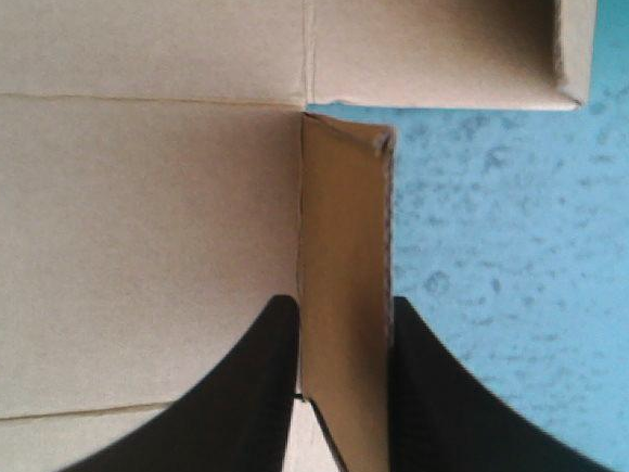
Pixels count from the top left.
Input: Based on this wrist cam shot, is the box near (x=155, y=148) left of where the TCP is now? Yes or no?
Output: yes
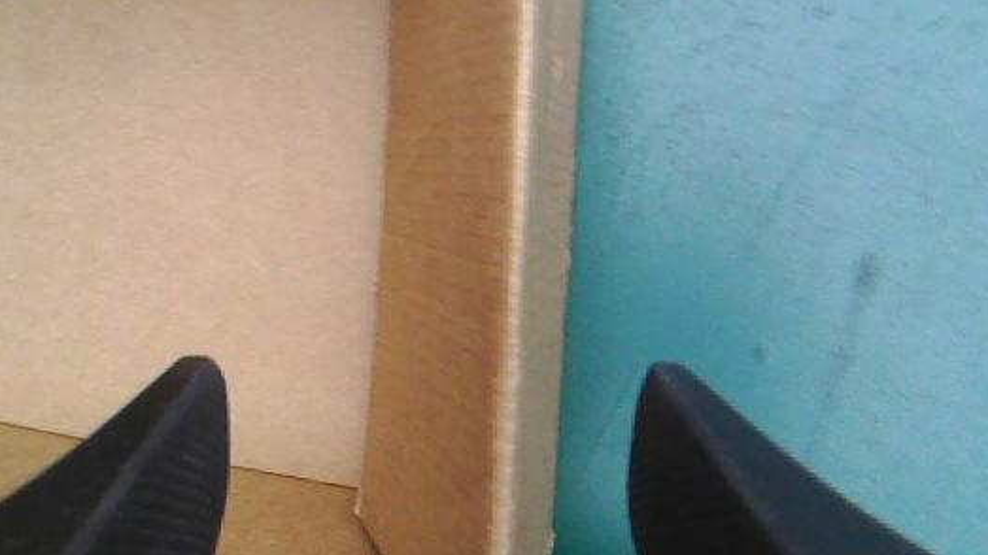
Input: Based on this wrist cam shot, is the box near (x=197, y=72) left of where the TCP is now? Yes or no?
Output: yes
